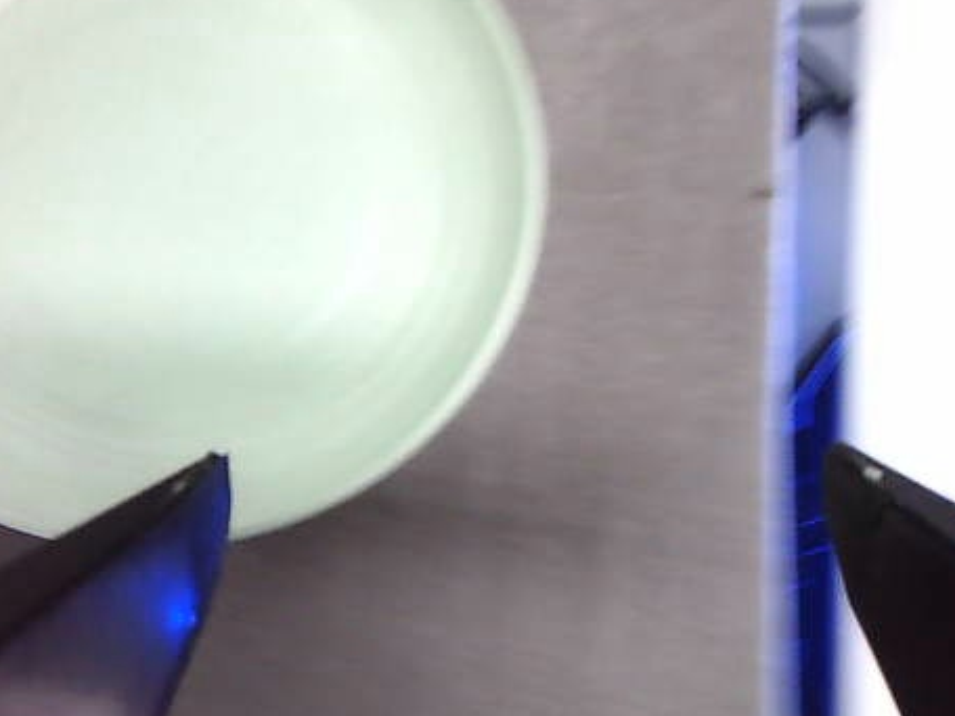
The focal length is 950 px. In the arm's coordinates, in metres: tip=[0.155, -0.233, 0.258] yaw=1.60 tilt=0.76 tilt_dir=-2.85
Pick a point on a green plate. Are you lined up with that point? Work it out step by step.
Green plate: pixel (176, 172)
Spot straight below the gripper: (689, 589)
Gap right in the picture ~ -0.109 m
Gap up in the picture ~ 0.096 m
Picture right, in the arm's axes = (cos(yaw), sin(yaw)) = (cos(1.60), sin(1.60)) = (-0.029, 1.000)
Picture up, in the arm's axes = (-sin(yaw), cos(yaw)) = (-1.000, -0.029)
Move = gap right * picture right + gap up * picture up = -0.109 * (-0.029, 1.000) + 0.096 * (-1.000, -0.029) = (-0.093, -0.112) m
Goal = tip + move = (0.155, -0.233) + (-0.093, -0.112) = (0.062, -0.345) m
Length of the move = sqrt((-0.093)**2 + (-0.112)**2) = 0.146 m
Lined up (within 0.02 m)? 0.146 >= 0.02, so no
